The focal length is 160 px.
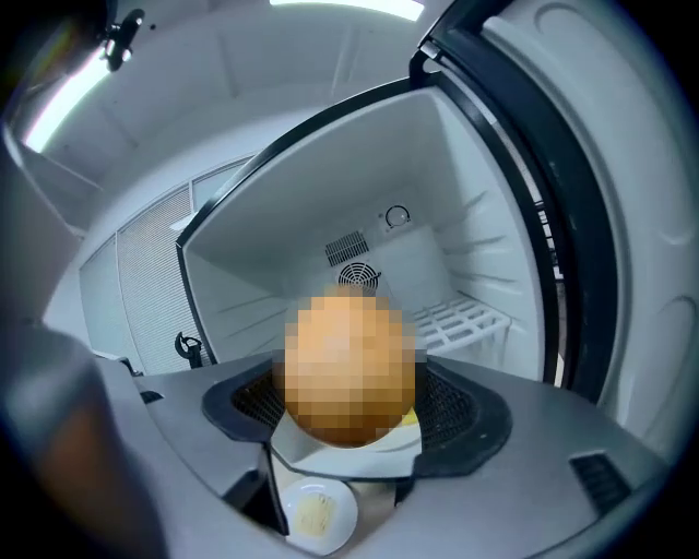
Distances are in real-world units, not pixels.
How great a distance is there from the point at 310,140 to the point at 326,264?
0.800ft

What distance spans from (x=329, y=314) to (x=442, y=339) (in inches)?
6.04

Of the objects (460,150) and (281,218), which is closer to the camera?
(460,150)

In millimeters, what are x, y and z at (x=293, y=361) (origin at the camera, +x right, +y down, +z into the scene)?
(-24, 36, 63)

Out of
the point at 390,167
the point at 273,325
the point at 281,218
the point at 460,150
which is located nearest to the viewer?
the point at 460,150

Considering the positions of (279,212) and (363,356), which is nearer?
(363,356)

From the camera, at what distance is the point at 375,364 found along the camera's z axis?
0.061 metres

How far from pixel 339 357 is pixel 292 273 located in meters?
0.330

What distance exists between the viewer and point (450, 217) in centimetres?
19.0

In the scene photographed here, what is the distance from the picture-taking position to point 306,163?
14.5 cm

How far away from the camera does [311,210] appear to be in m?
0.244

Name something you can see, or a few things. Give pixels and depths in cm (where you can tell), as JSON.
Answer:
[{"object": "orange", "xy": [351, 367], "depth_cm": 5.9}, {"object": "door", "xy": [590, 217]}]

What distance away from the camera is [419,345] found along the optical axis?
170mm

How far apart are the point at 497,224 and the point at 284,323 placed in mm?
376

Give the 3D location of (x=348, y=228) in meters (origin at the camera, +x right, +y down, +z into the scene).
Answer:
(-0.004, -0.097, 0.323)

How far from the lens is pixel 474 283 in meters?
0.190

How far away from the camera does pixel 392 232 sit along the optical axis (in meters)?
0.302

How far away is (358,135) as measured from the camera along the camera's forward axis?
0.428 ft
